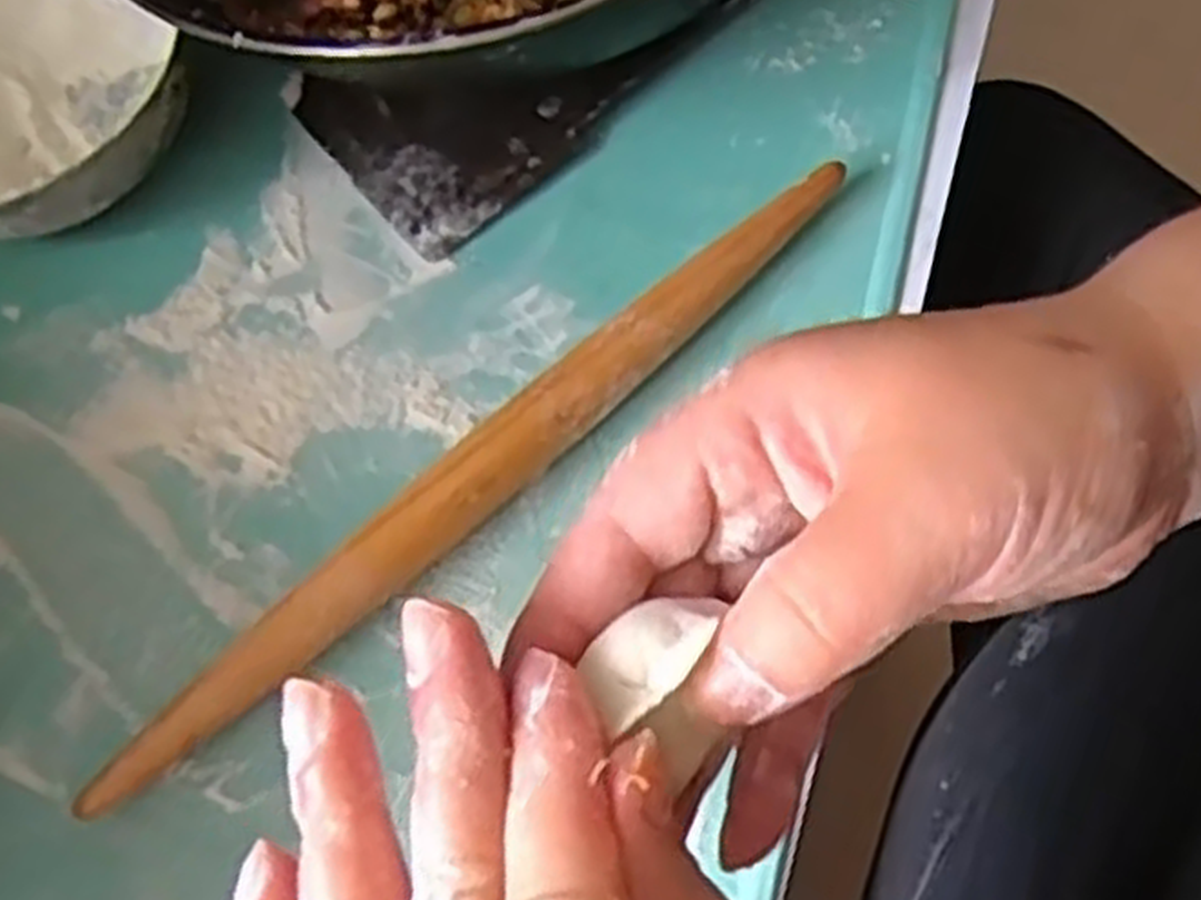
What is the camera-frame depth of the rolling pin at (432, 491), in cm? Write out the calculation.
Opposite edges: (82, 817), (845, 165)
True size across the line of sight ≈ 34.8 cm
Size in the image = √((845 - 82)² + (817 - 165)²) = 1004 px
Focal length ≈ 1200 px
Depth = focal length · true size / size in the image = 1200 · 34.8 / 1004 = 41.6 cm
